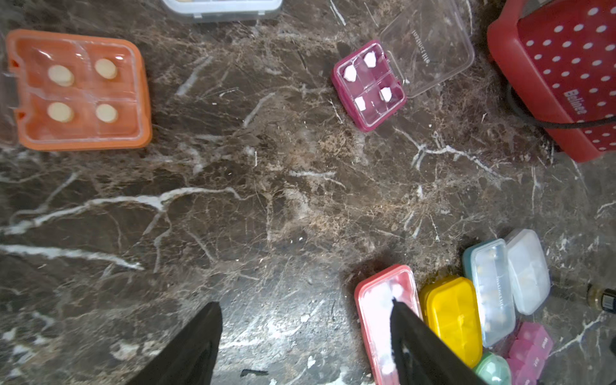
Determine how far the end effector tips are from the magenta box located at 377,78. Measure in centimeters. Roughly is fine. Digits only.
22
